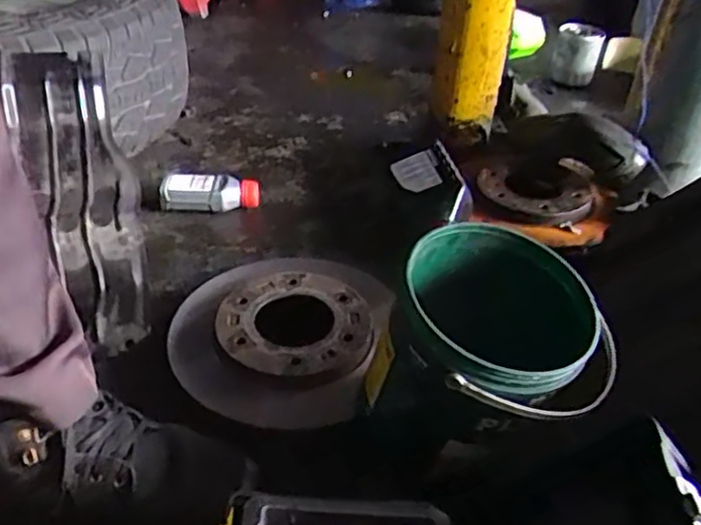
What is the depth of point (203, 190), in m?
1.013
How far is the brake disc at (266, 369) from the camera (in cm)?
79.4
